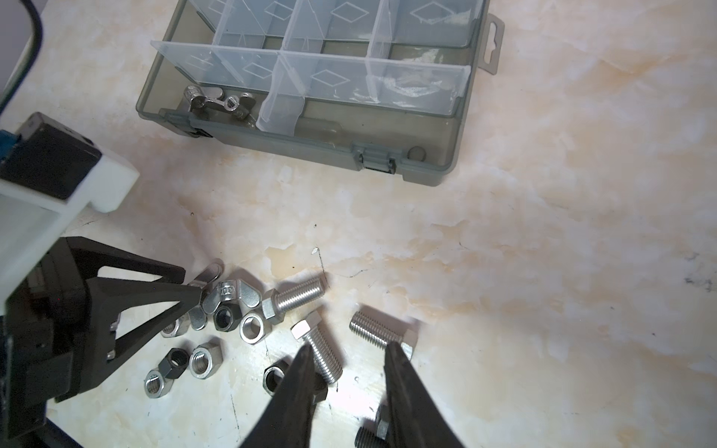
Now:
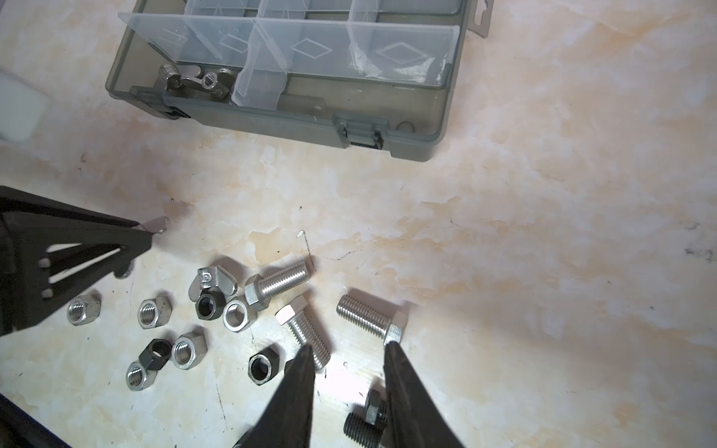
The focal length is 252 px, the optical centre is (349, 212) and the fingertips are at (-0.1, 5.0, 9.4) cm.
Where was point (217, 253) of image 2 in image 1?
[234, 266]
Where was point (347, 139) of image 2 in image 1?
[363, 164]
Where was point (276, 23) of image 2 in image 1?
[299, 56]
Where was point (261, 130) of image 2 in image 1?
[280, 152]
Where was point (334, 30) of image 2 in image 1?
[353, 63]
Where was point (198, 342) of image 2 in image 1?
[214, 352]
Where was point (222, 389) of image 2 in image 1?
[236, 400]
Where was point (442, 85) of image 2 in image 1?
[452, 114]
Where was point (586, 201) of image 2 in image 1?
[589, 228]
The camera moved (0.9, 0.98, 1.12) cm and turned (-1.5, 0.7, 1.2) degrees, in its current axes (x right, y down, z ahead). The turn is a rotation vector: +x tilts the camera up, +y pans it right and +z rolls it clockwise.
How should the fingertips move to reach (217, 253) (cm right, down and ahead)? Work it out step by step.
Same point in image 1: (234, 266)
Lens distortion: small
Without the rotation = (234, 266) rotated by (1.5, -0.7, -1.2) degrees = (232, 262)
Shift in x = 232 − 217 = 15 px
Pixels from centre = 232 − 349 = -117 px
Depth = (focal length × move right − pixels from centre × move ahead) / shift = (252 × 0.9 − (-117) × 1.12) / 15 = (226.8 − (-131.04)) / 15 = 357.84 / 15 = 23.9 cm
Right of the camera ≈ -12.5 cm
Down from the camera ≈ 3.6 cm
From the fingertips = (right, down, depth) − fingertips = (-12.5, 3.6, 23.9) − (-0.1, 5.0, 9.4) = (-12.4, -1.4, 14.5) cm
Would the fingertips close on that exact spot? no
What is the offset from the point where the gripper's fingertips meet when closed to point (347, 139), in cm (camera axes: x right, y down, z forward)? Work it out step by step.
Same point in image 1: (363, 164)
Lens distortion: small, but non-square pixels can throw off triangulation
Depth ≈ 20.1 cm
Right of the camera ≈ -0.1 cm
Down from the camera ≈ -5.5 cm
From the fingertips = (right, down, depth) − fingertips = (-0.1, -5.5, 20.1) − (-0.1, 5.0, 9.4) = (0.0, -10.5, 10.7) cm
Would the fingertips close on that exact spot? no
